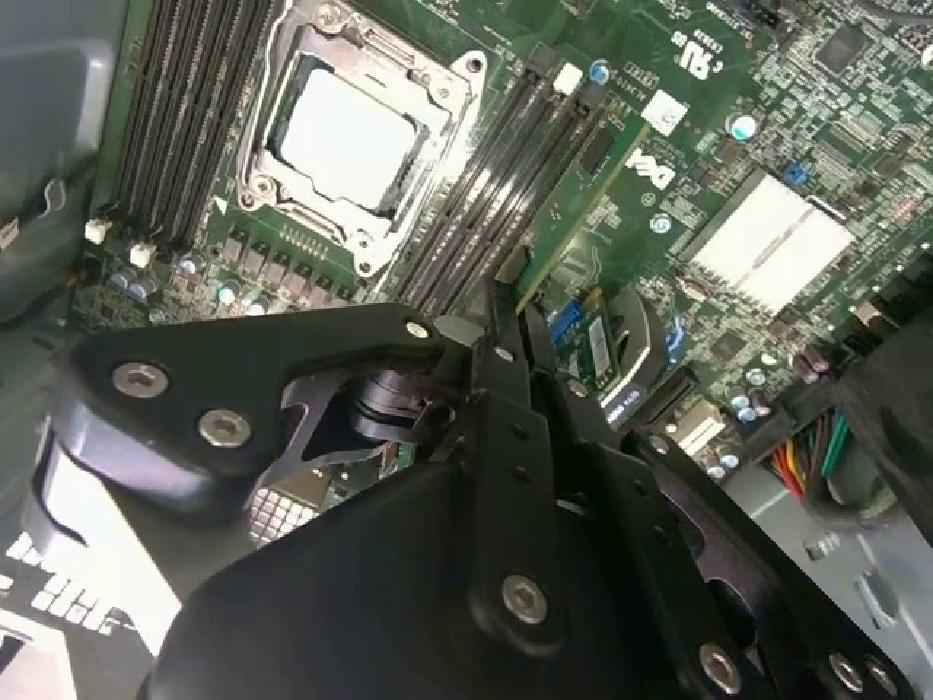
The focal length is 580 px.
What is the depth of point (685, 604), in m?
0.07
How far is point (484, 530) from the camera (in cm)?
7.2
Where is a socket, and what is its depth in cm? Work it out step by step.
Pixel: (350, 137)
Endpoints: (316, 236), (390, 30)
Size in pixels = sqrt((390 - 316)**2 + (236 - 30)**2) = 219 px
Physical size ~ 8.5 cm
Distance from the camera = focal length * physical size / size in pixels = 580 * 8.5 / 219 = 22.5 cm
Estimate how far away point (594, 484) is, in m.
0.10
